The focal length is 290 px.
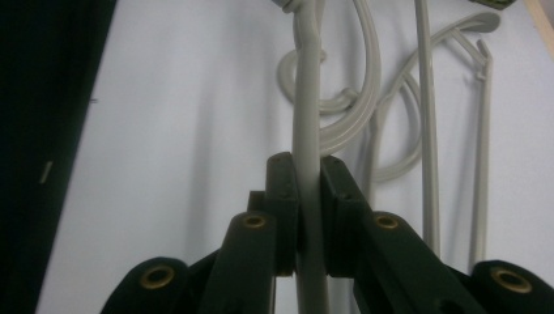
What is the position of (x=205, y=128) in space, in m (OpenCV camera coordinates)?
(-0.047, -0.019, 0.190)

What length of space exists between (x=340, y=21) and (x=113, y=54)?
198mm

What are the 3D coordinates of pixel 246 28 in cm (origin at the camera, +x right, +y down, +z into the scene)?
(-2.5, -10.6, 23.2)

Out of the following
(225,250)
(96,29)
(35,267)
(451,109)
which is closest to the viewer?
(225,250)

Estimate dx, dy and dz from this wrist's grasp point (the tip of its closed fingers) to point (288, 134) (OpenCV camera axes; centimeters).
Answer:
(0.0, -2.3, 9.5)

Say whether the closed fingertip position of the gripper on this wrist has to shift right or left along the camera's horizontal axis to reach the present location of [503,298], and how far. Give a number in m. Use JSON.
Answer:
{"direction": "right", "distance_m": 0.032}

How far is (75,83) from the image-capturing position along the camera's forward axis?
206 mm

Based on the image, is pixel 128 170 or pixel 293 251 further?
pixel 128 170

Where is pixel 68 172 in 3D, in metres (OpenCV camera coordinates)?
(-0.121, 0.009, 0.165)

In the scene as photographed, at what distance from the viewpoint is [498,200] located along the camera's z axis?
0.246 m

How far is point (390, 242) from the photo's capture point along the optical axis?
6.3 cm

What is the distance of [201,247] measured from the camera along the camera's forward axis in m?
0.162

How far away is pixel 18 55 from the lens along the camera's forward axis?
0.194 m

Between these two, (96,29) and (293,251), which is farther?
(96,29)

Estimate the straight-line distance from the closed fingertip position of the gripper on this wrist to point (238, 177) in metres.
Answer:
0.080

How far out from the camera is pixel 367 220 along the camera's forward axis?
7.1cm

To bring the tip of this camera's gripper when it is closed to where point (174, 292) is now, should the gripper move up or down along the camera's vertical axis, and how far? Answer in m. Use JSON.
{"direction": "down", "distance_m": 0.018}

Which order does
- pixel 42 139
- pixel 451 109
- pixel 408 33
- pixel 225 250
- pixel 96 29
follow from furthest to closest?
pixel 408 33, pixel 451 109, pixel 96 29, pixel 42 139, pixel 225 250

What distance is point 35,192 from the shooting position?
0.161 m

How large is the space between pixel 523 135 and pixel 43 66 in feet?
1.414

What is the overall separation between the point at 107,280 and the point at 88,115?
0.096 m

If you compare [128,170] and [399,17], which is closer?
[128,170]

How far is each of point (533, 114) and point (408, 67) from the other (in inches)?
6.54

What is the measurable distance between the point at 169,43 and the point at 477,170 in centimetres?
27.7

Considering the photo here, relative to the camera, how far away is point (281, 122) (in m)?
0.210

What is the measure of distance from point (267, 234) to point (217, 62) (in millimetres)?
177

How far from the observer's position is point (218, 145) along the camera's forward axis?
0.189m
